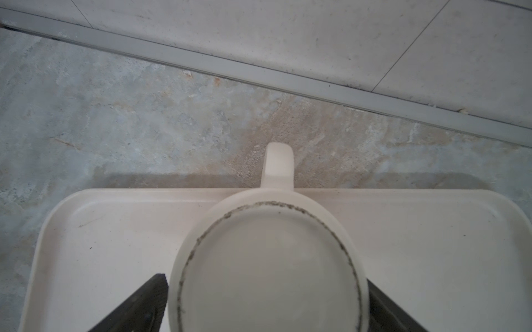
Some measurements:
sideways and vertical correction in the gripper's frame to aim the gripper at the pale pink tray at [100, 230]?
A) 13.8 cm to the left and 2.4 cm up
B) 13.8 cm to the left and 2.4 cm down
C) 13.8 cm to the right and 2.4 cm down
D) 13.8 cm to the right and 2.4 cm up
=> B
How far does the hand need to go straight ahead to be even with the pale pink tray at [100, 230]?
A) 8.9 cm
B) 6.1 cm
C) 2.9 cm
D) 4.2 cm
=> B
